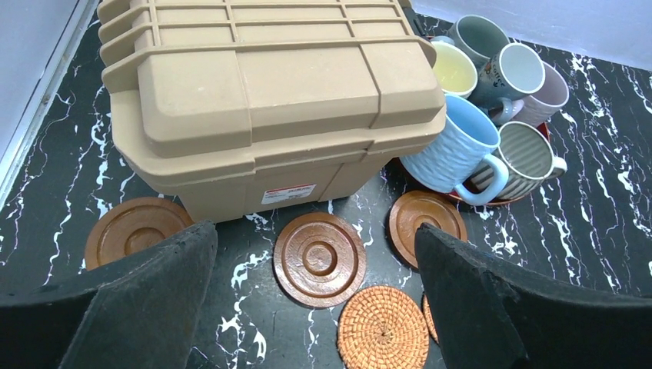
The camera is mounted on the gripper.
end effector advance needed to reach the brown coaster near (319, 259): 0.102 meters
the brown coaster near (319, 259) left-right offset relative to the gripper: right by 0.002 meters
